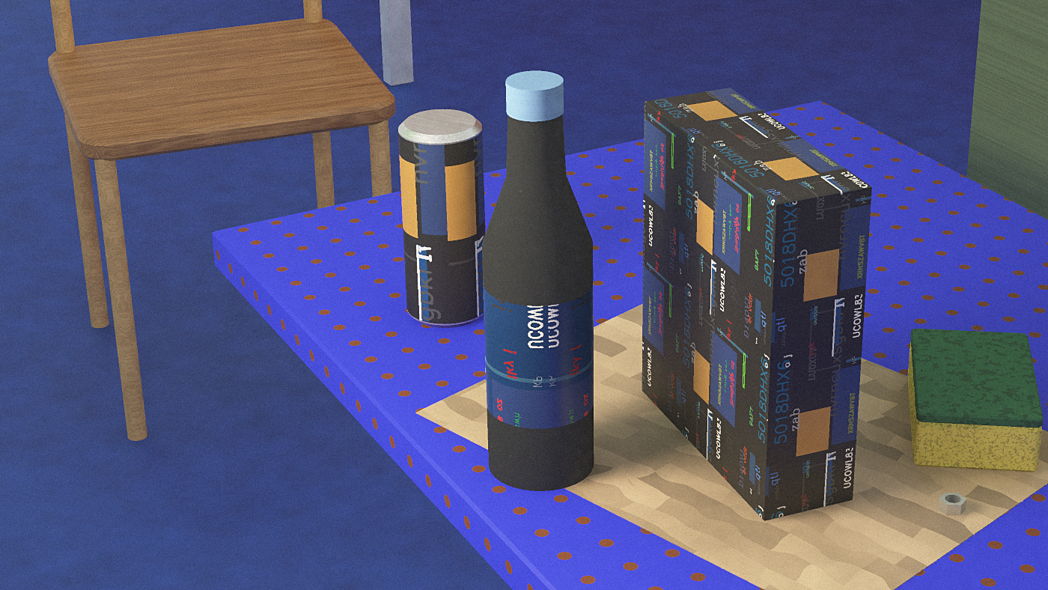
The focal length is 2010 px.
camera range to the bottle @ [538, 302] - 107 cm.
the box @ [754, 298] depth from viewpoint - 105 cm.
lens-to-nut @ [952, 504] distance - 109 cm.
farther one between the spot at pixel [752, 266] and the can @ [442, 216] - The can @ [442, 216].
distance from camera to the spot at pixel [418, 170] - 125 cm.
